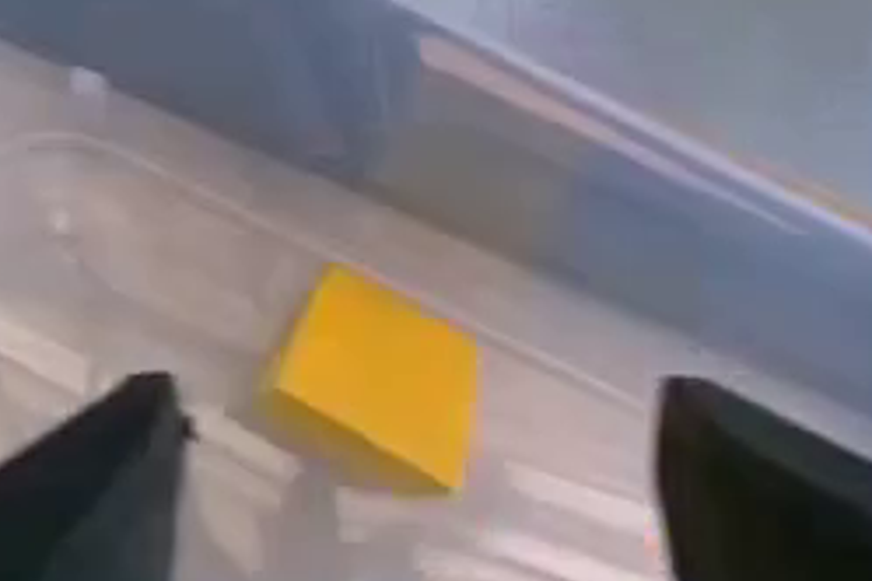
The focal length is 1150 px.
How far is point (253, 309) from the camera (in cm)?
20.2
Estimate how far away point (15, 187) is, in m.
0.200
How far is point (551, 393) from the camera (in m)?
0.205
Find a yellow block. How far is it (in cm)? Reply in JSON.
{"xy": [369, 386], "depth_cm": 19.1}
